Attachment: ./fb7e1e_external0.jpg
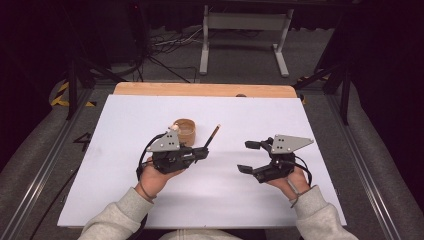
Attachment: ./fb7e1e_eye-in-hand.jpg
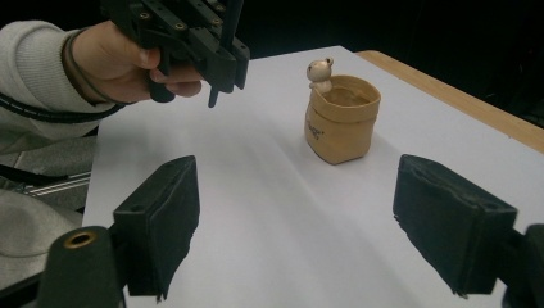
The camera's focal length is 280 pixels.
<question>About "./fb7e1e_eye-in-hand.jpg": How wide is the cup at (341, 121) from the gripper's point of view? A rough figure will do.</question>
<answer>Approximately 8 centimeters</answer>
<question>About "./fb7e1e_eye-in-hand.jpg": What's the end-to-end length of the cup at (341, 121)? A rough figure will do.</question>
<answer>Approximately 11 centimeters</answer>
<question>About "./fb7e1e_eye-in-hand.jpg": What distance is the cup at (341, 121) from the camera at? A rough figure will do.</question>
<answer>Approximately 28 centimeters</answer>
